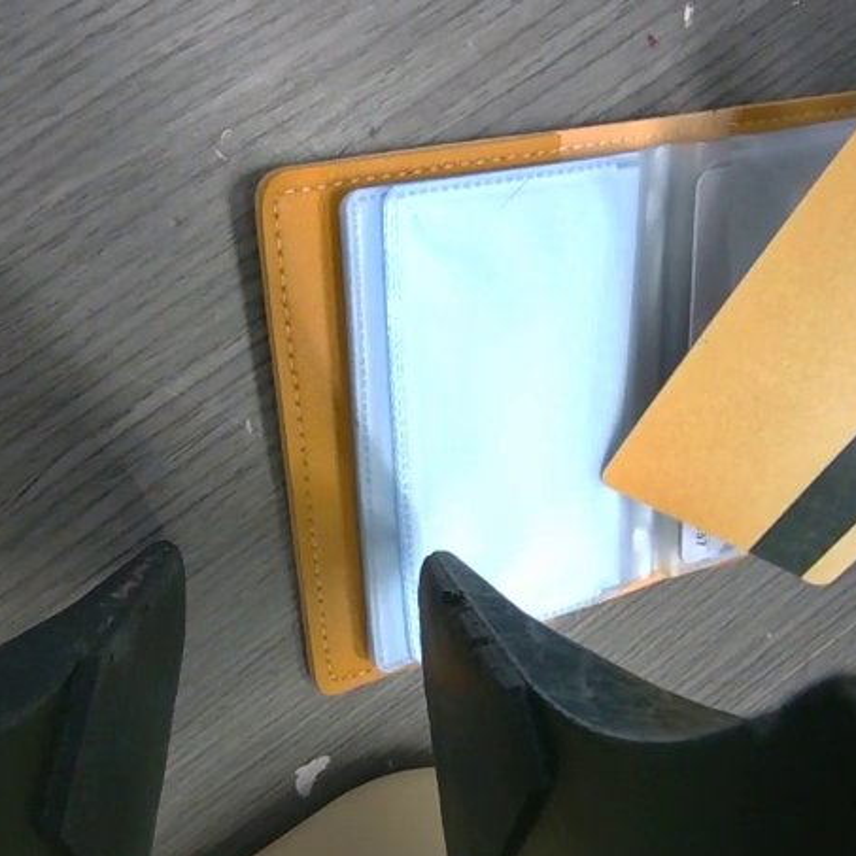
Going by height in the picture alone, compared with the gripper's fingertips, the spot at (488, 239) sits higher.
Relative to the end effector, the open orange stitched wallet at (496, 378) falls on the right.
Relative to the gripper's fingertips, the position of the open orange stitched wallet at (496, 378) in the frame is higher.
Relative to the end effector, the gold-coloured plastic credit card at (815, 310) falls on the right.
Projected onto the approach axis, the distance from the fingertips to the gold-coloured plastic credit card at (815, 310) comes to 3 centimetres.
